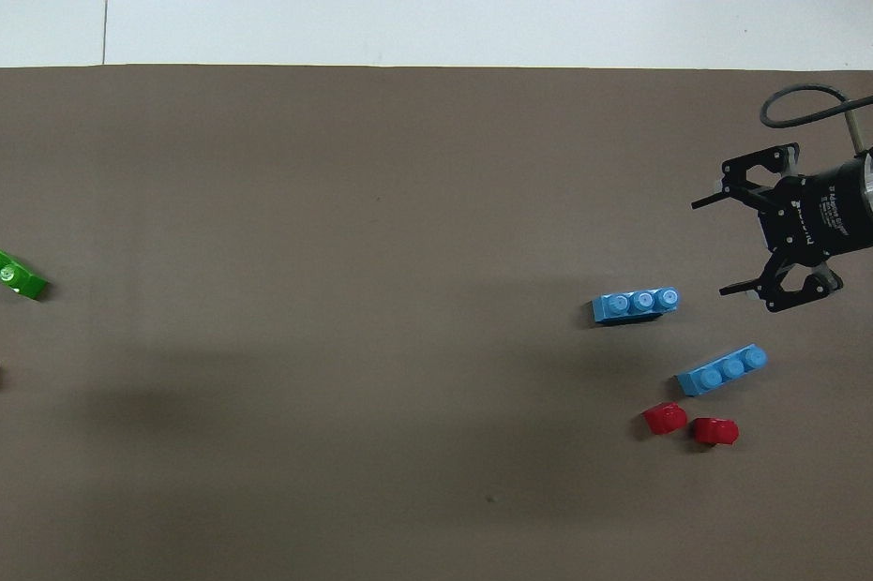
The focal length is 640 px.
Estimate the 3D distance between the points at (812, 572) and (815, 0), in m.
0.79
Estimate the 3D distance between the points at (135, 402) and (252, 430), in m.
0.16
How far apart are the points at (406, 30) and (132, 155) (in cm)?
42.2
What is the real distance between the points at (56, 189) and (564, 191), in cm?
69.7
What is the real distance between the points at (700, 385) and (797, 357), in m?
0.16
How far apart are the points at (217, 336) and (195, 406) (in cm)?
9.6
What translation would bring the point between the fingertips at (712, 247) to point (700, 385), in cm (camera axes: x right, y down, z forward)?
5.4, 15.6, 12.8
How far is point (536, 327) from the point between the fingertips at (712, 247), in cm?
23.9
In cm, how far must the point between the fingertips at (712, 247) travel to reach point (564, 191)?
24.6
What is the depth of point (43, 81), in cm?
90.1
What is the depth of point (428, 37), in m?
0.91
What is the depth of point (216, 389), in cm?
85.1
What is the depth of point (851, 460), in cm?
84.2
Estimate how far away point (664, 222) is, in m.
0.88
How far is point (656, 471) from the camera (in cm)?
84.1
